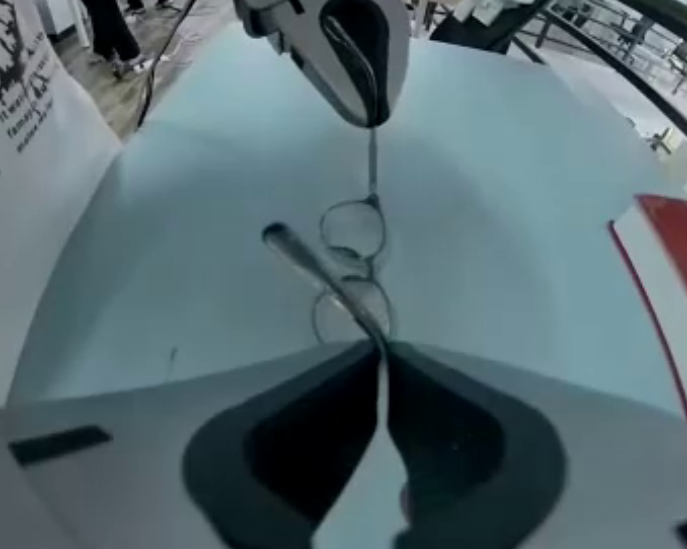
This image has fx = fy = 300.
Is distance camera to the point at (641, 108) smaller than 60 in? Format: JSON -> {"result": false}
i need the depth for the point at (404, 43)
Report lengths in inches. Format: JSON -> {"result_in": 7}
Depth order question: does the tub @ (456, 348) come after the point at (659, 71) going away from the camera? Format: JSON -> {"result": null}
